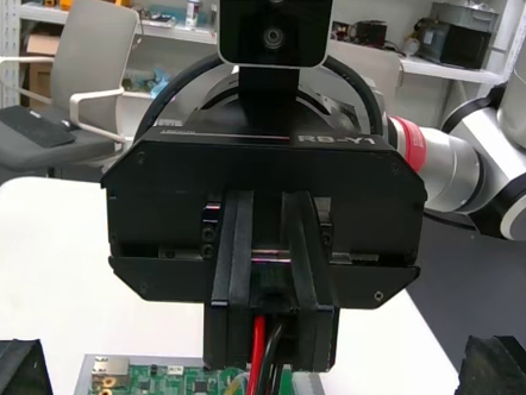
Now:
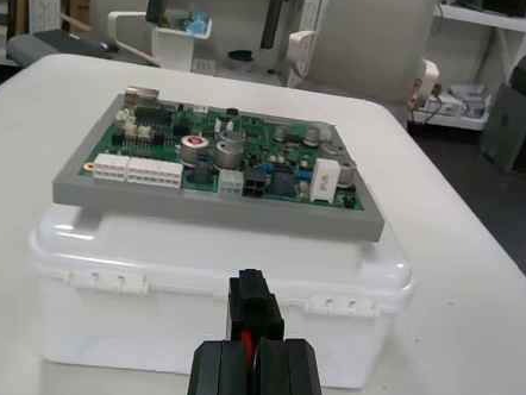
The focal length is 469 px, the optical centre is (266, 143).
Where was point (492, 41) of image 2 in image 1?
[451, 88]
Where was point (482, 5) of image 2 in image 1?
[440, 58]
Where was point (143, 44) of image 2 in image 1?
[107, 121]
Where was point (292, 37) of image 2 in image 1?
hidden
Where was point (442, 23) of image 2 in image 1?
[403, 76]
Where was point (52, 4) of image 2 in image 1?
[11, 77]
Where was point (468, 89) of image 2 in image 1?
hidden
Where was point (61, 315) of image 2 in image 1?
out of view
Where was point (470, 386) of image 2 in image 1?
out of view
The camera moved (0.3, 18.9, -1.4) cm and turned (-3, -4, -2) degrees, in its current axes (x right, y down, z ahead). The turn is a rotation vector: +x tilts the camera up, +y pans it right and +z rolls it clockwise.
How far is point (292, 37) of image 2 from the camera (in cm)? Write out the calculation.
Same point in image 1: hidden, so can't triangulate
Depth by eye: about 178.7 cm
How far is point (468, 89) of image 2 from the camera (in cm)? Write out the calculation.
Same point in image 1: hidden, so can't triangulate
Depth by eye: about 292.9 cm
